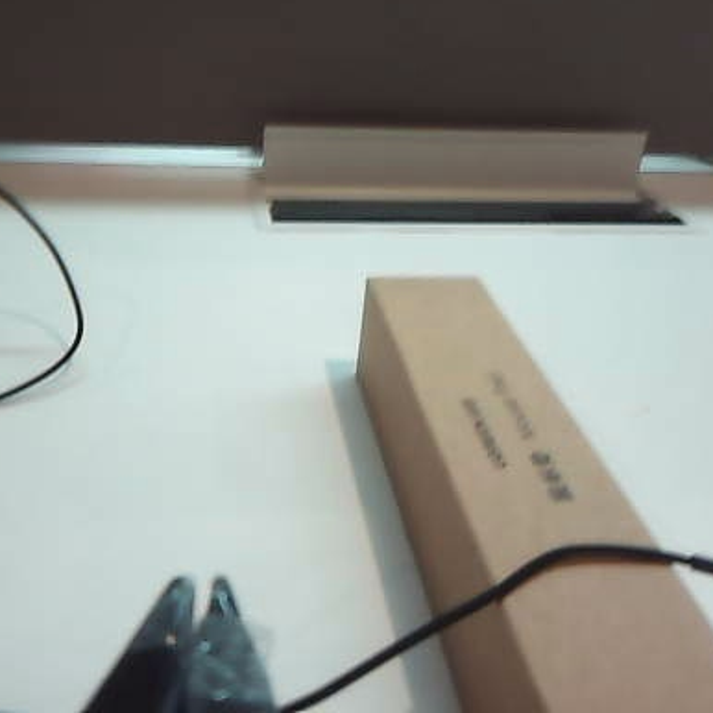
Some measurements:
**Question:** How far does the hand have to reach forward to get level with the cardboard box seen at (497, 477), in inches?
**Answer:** About 7.2 in along the axis.

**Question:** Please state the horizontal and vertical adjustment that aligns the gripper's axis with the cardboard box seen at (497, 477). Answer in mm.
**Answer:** Move the gripper 92 mm right and 149 mm down.

